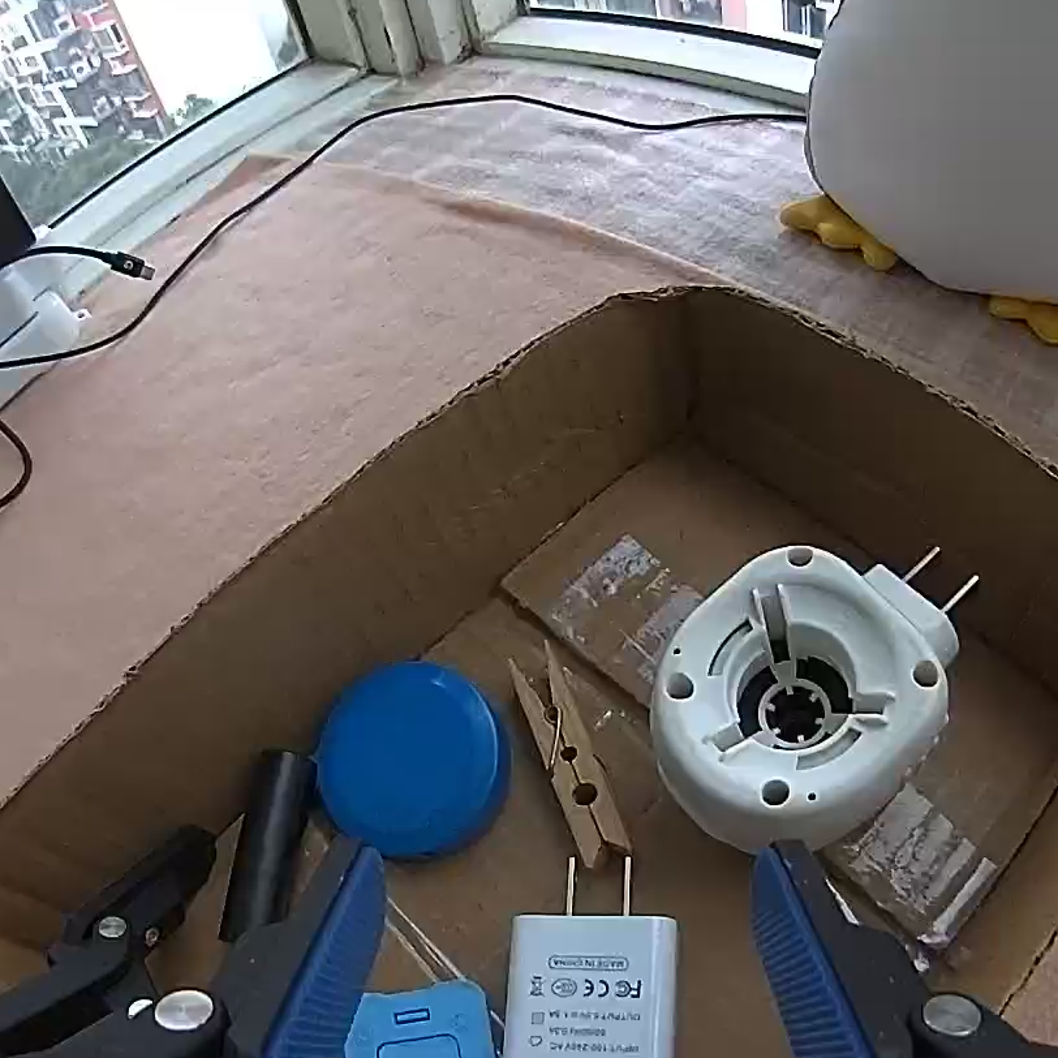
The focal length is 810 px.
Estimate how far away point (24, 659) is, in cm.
25.8
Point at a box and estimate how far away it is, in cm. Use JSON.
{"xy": [674, 434], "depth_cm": 24.8}
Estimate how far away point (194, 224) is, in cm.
39.9
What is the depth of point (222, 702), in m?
0.19
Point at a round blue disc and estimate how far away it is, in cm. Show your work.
Location: (413, 757)
Edge pixels: (403, 663), (421, 858)
Size in the image = sqrt((421 - 403)^2 + (858 - 663)^2) = 196 px
Physical size ≈ 5.1 cm
Distance = focal length * physical size / size in the image = 810 * 5.1 / 196 = 21.1 cm
